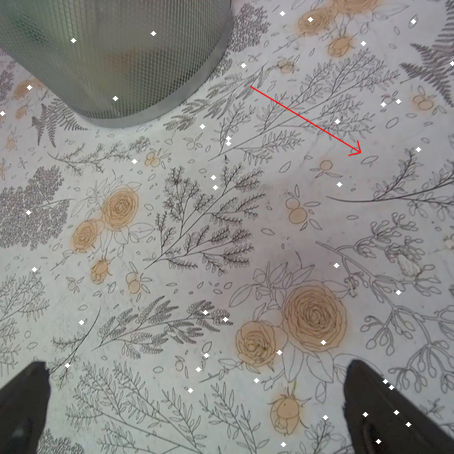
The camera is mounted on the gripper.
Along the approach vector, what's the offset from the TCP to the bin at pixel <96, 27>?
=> 181mm
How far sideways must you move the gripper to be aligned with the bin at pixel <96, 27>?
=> 72mm to the left
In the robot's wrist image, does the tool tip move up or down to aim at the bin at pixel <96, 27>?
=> Up
